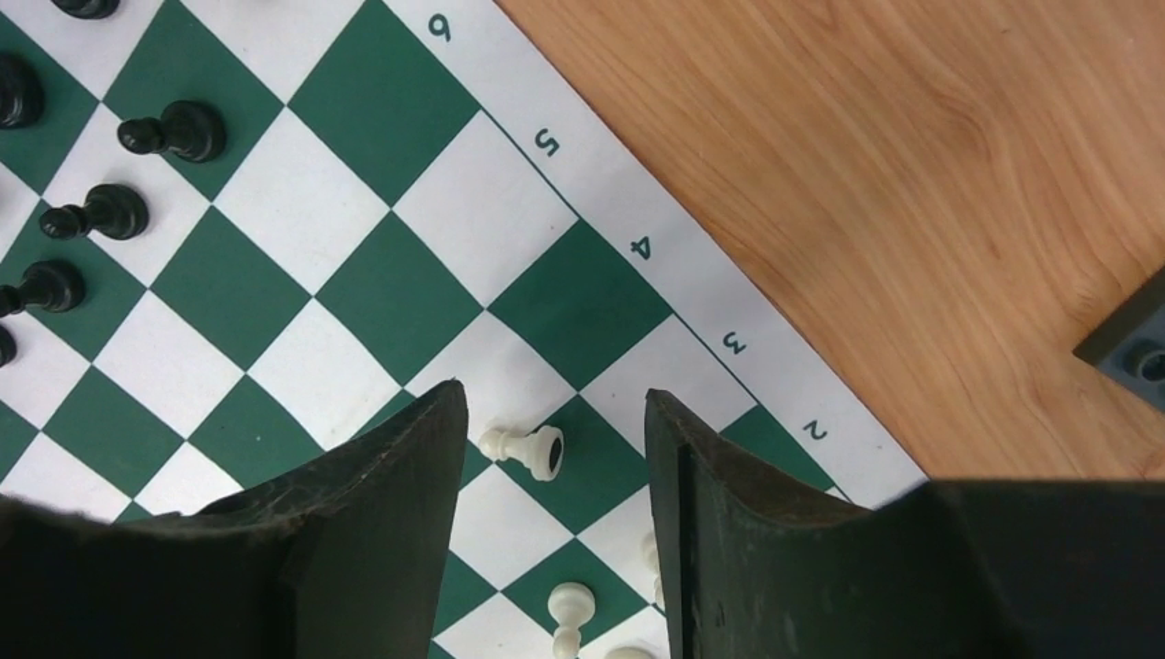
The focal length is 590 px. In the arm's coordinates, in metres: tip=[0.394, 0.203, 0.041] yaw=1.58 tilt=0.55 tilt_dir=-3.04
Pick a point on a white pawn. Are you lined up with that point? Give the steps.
White pawn: pixel (536, 449)
Where the gripper would land: (561, 363)
Gap right in the image ≈ -0.006 m
Gap up in the image ≈ -0.023 m
Image right, in the arm's axes = (cos(yaw), sin(yaw)) = (cos(1.58), sin(1.58)) = (-0.009, 1.000)
Image up, in the arm's axes = (-sin(yaw), cos(yaw)) = (-1.000, -0.009)
Move = gap right × image right + gap up × image up = -0.006 × (-0.009, 1.000) + (-0.023) × (-1.000, -0.009) = (0.023, -0.006) m
Target = tip + move = (0.394, 0.203) + (0.023, -0.006) = (0.417, 0.197) m
Length of the move = √(0.023² + (-0.006)²) = 0.024 m
Lined up (within 0.02 m)? 0.024 ≥ 0.02, so no
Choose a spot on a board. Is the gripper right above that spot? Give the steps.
Board: pixel (426, 234)
Where the gripper would land: (561, 363)
Gap right in the image ≈ -0.036 m
Gap up in the image ≈ 0.037 m
Image right, in the arm's axes = (cos(yaw), sin(yaw)) = (cos(1.58), sin(1.58)) = (-0.009, 1.000)
Image up, in the arm's axes = (-sin(yaw), cos(yaw)) = (-1.000, -0.009)
Move = gap right × image right + gap up × image up = -0.036 × (-0.009, 1.000) + 0.037 × (-1.000, -0.009) = (-0.037, -0.036) m
Target = tip + move = (0.394, 0.203) + (-0.037, -0.036) = (0.357, 0.167) m
Length of the move = √((-0.037)² + (-0.036)²) = 0.052 m
Lined up (within 0.02 m)? 0.052 ≥ 0.02, so no
